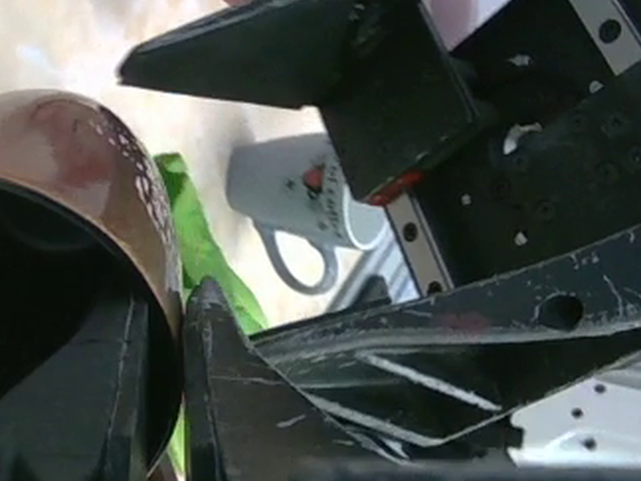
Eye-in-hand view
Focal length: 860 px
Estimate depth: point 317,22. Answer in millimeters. 245 mm
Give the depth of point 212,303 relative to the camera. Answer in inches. 4.9 in
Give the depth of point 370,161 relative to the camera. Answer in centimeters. 27.1 cm
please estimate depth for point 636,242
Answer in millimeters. 199 mm
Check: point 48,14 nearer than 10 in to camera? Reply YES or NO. NO
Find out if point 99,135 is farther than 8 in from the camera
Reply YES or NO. NO
